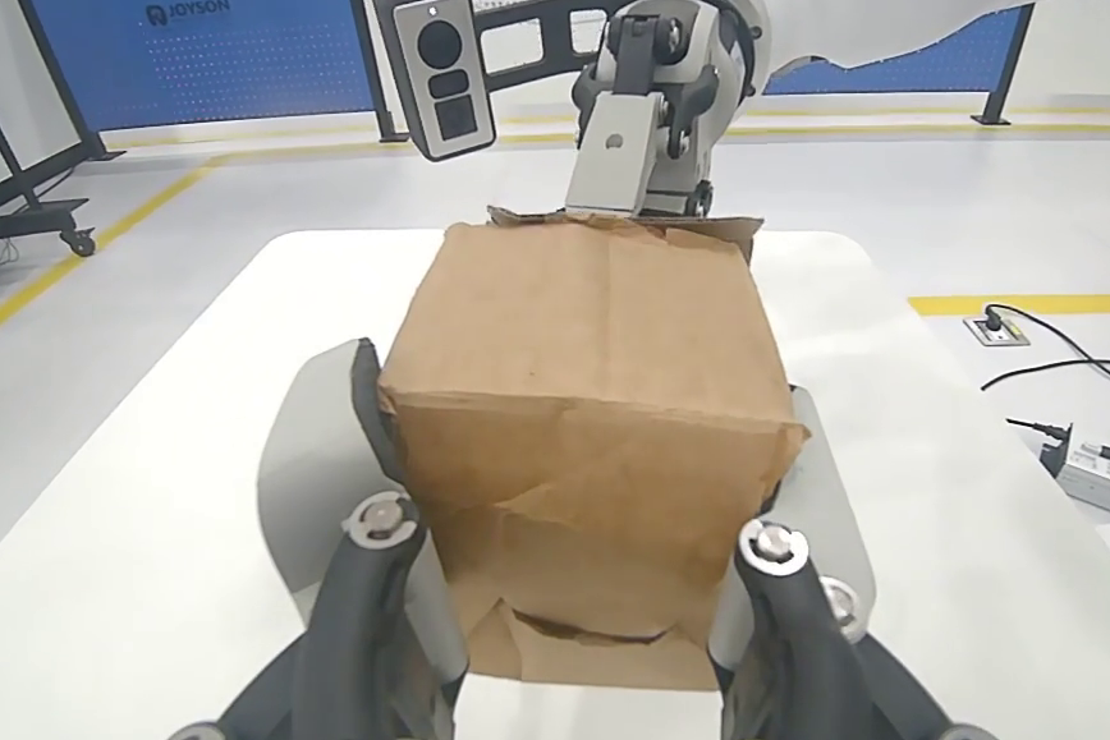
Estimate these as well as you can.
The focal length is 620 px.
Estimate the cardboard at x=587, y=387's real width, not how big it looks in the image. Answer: 0.063 metres
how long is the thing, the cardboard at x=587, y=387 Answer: 0.098 metres
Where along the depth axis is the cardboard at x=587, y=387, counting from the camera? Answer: 0.097 metres
